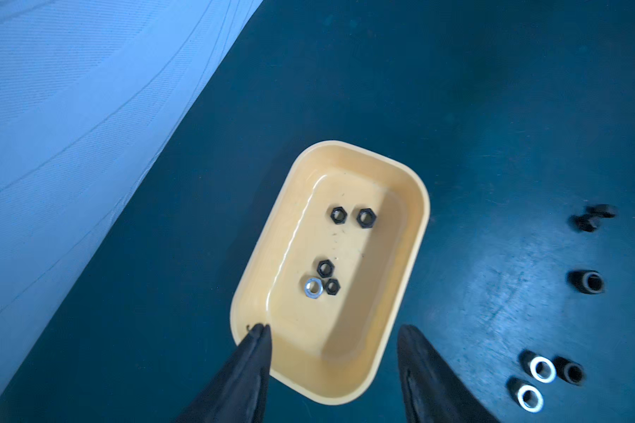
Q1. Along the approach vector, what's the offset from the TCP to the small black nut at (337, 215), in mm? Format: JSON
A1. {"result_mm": 223}

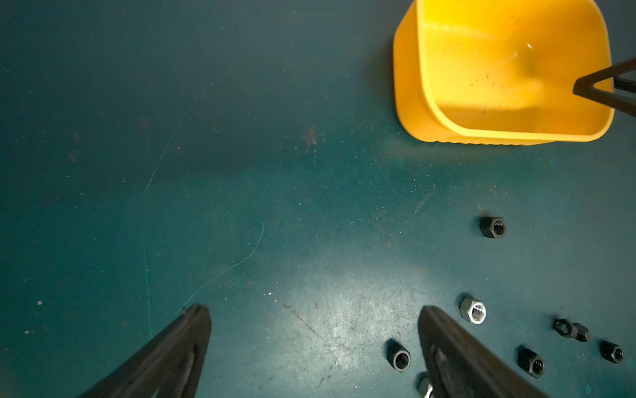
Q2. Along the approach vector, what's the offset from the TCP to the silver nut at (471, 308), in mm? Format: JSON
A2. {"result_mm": 107}

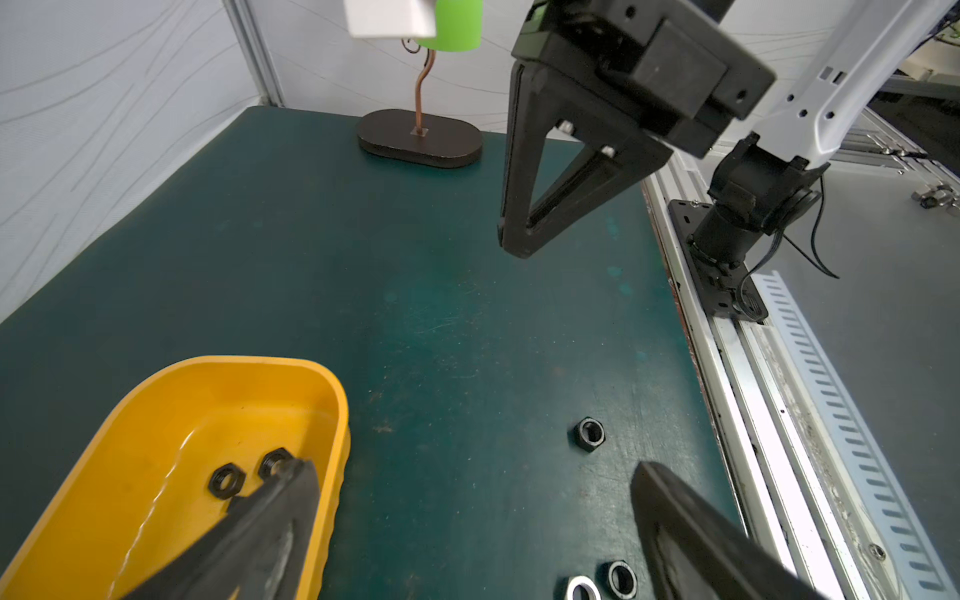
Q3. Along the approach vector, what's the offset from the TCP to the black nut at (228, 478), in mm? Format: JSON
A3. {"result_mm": 112}

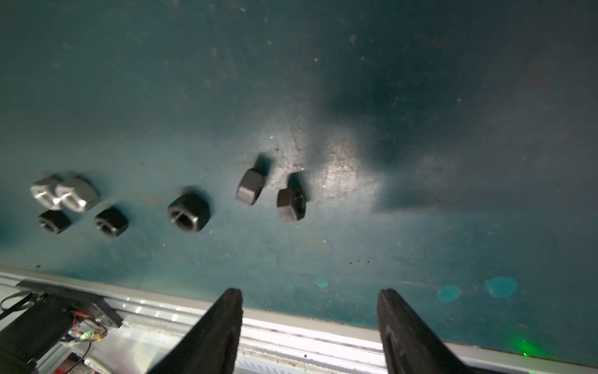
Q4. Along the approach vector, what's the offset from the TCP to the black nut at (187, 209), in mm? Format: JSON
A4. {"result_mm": 55}

